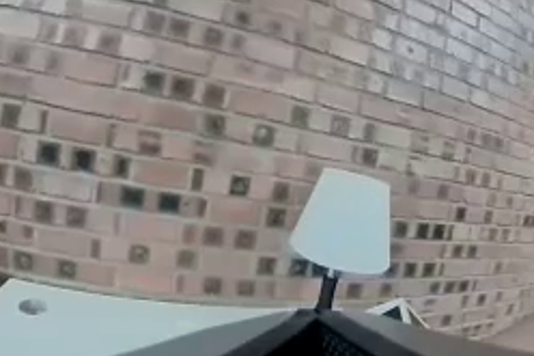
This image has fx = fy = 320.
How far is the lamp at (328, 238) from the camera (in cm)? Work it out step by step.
Real size: about 19.6 cm
Endpoints: (289, 240), (388, 237)
Apparent size = sqrt((388 - 289)^2 + (240 - 237)^2) = 99 px
Distance = focal length * real size / apparent size = 320 * 19.6 / 99 = 63.4 cm
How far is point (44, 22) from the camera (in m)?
0.52
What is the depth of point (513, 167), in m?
1.00
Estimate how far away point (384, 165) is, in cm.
81.2
